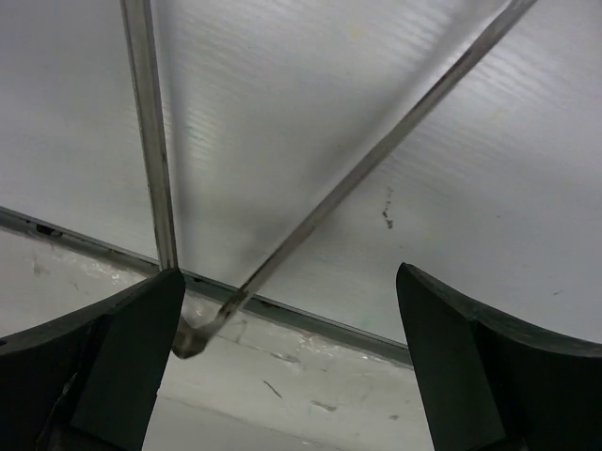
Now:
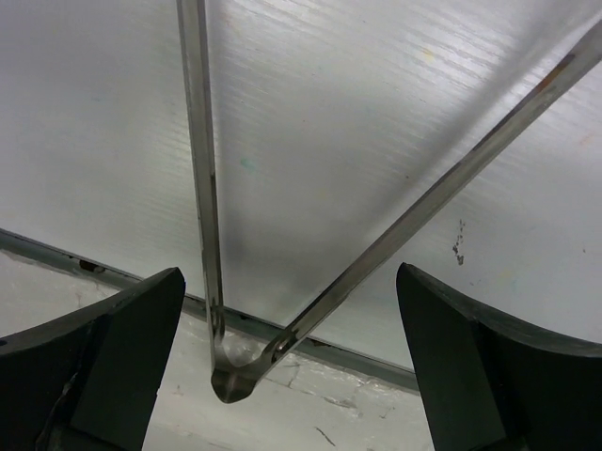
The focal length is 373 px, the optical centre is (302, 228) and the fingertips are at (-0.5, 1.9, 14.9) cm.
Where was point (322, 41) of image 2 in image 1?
[257, 16]
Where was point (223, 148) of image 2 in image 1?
[172, 118]
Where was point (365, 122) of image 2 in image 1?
[300, 94]
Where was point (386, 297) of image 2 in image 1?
[324, 258]
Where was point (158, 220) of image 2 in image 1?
[109, 184]
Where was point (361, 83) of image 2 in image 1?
[295, 57]
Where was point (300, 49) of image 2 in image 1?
[237, 23]
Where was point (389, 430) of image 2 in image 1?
[330, 383]
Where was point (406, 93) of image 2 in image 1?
[337, 68]
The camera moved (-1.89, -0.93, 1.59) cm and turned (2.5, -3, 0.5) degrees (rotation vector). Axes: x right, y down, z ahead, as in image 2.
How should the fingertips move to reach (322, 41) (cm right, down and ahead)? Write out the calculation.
Match in image 1: (257, 16)
Lens distortion: small
Without the rotation = (257, 16) rotated by (-2.5, 3, -0.5) degrees = (276, 38)
Disparity in x = 276 - 322 = -46 px
Pixels from centre = 276 - 302 = -26 px
Depth = (focal length * move right - pixels from centre * move ahead) / disparity = (373 * (-1.89) - (-26) * 1.59) / (-46) = (-704.97 - (-41.34)) / (-46) = -663.63 / (-46) = 14.4 cm
Right of the camera = (x - centre x) * depth / focal length = (322 - 302) * 14.4 / 373 = 0.8 cm
Down from the camera = (y - centre y) * depth / focal length = (41 - 228) * 14.4 / 373 = -7.2 cm
Offset = (right, down, depth) - fingertips = (0.8, -7.2, 14.4) - (-0.5, 1.9, 14.9) = (1.3, -9.1, -0.5) cm
Would closing now pinch that exact spot? no
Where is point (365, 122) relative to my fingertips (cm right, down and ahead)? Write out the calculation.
Match in image 1: (300, 94)
Lens distortion: small
Without the rotation = (300, 94) rotated by (-2.5, 3, -0.5) degrees = (318, 112)
Disparity in x = 318 - 365 = -47 px
Pixels from centre = 318 - 302 = 16 px
Depth = (focal length * move right - pixels from centre * move ahead) / disparity = (373 * (-1.89) - 16 * 1.59) / (-47) = (-704.97 - 25.44) / (-47) = -730.41 / (-47) = 15.5 cm
Right of the camera = (x - centre x) * depth / focal length = (365 - 302) * 15.5 / 373 = 2.6 cm
Down from the camera = (y - centre y) * depth / focal length = (122 - 228) * 15.5 / 373 = -4.4 cm
Offset = (right, down, depth) - fingertips = (2.6, -4.4, 15.5) - (-0.5, 1.9, 14.9) = (3.1, -6.3, 0.6) cm
Would closing now pinch that exact spot? no
